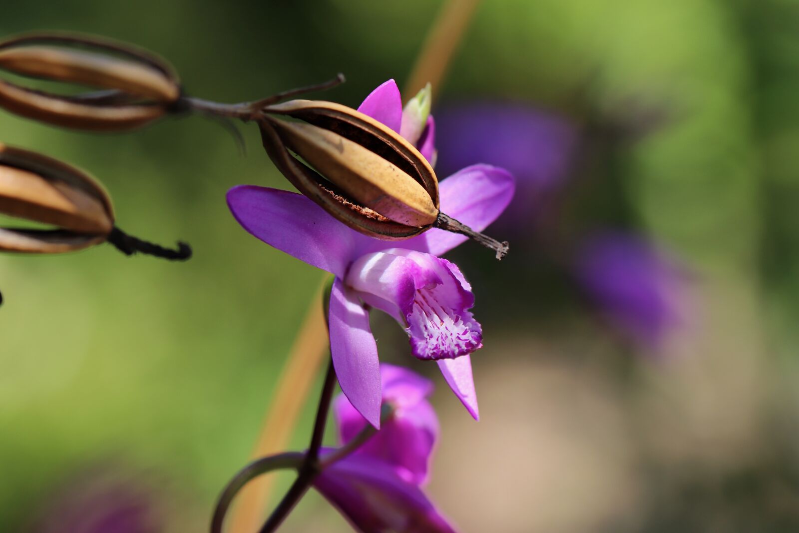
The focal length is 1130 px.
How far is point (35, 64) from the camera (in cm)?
17.2
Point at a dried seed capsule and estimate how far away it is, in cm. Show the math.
Location: (359, 169)
Edges: (261, 109), (501, 258)
Span in the image = sqrt((501 - 261)**2 + (258 - 109)**2) = 282 px
Physical span ~ 4.5 cm
Distance = focal length * physical span / span in the image = 1130 * 4.5 / 282 = 18.0 cm
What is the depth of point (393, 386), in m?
0.244
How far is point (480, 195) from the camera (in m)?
0.211
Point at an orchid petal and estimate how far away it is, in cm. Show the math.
Location: (355, 353)
Edges: (337, 278), (375, 427)
Span in the image = sqrt((375 - 337)**2 + (427 - 278)**2) = 154 px
Physical span ~ 2.6 cm
Distance = focal length * physical span / span in the image = 1130 * 2.6 / 154 = 19.1 cm
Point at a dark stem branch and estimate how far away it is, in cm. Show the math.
Location: (251, 106)
Edges: (179, 108), (343, 81)
Span in the image = sqrt((343 - 179)**2 + (108 - 81)**2) = 166 px
Physical span ~ 2.6 cm
Distance = focal length * physical span / span in the image = 1130 * 2.6 / 166 = 17.7 cm
